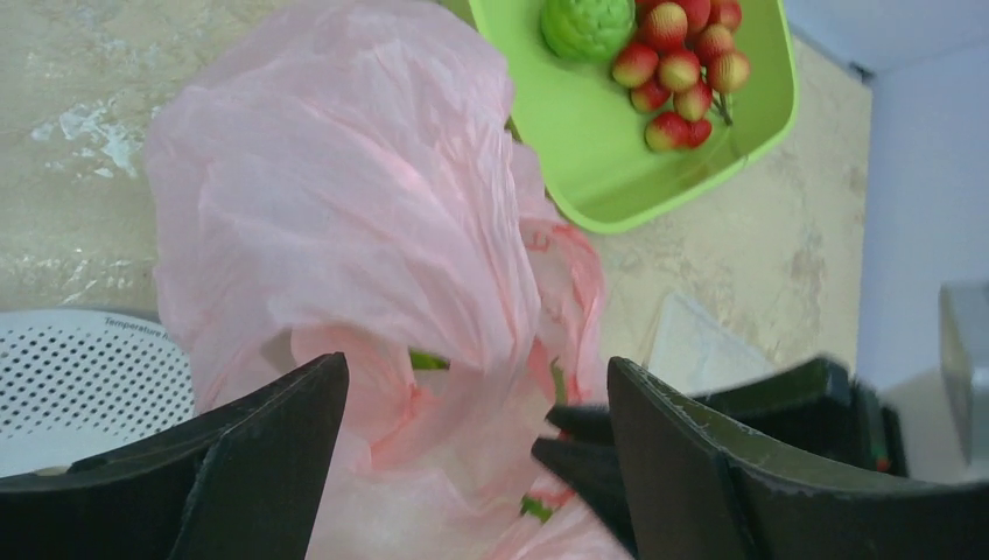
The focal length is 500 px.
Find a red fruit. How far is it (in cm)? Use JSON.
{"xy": [637, 61], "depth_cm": 44.3}
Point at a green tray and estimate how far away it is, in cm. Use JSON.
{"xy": [616, 183], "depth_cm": 47.9}
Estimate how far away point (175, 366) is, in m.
0.249
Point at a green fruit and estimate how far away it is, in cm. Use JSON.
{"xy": [588, 26], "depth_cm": 39.5}
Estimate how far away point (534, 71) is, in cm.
43.5
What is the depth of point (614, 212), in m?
0.419
